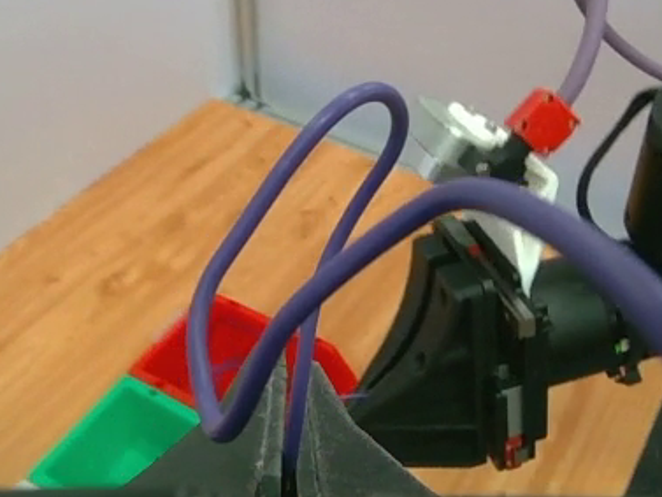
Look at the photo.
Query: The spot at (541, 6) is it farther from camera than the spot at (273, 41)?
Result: No
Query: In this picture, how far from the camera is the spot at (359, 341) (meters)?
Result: Roughly 0.79m from the viewpoint.
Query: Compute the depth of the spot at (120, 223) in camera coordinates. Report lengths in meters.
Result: 0.91m or so.
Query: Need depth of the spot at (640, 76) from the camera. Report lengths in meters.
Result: Around 0.85m.
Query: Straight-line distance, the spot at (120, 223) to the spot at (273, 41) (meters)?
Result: Around 0.37m, point to point.
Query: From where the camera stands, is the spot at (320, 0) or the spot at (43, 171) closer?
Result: The spot at (43, 171) sits closer.
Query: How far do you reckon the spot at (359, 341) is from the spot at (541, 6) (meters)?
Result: Close to 0.43m.
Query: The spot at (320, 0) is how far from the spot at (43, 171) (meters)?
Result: Looks like 0.43m.
